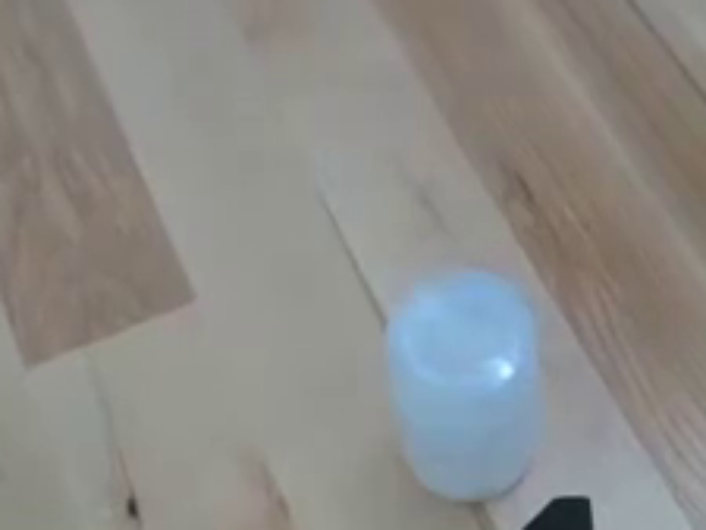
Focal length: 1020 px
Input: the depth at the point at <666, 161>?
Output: about 0.304 metres
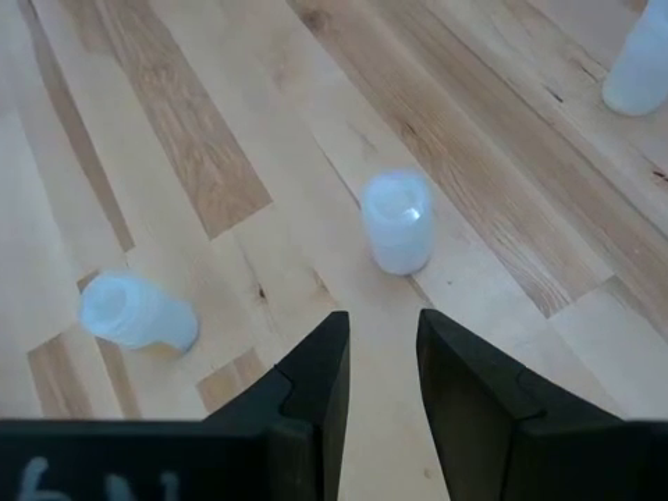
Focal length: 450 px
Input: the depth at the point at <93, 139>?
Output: about 0.336 metres
